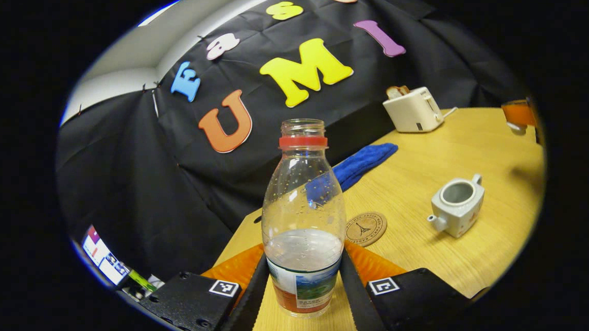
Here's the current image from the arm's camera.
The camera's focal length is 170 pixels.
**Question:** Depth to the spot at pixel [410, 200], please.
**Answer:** The range from the camera to the spot at pixel [410, 200] is 23.3 cm.

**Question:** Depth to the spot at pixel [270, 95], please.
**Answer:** The range from the camera to the spot at pixel [270, 95] is 65.1 cm.

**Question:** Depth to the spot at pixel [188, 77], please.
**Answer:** The range from the camera to the spot at pixel [188, 77] is 70.2 cm.

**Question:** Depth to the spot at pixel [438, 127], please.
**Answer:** The range from the camera to the spot at pixel [438, 127] is 38.3 cm.

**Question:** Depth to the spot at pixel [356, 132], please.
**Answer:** The range from the camera to the spot at pixel [356, 132] is 62.7 cm.

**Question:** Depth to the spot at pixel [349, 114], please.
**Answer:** The range from the camera to the spot at pixel [349, 114] is 60.2 cm.

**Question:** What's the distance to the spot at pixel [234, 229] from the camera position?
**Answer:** From the viewpoint of this photo, the spot at pixel [234, 229] is 75.2 cm away.

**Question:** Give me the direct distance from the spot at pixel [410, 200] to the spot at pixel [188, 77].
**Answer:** The distance separating the spot at pixel [410, 200] and the spot at pixel [188, 77] is roughly 120.6 cm.

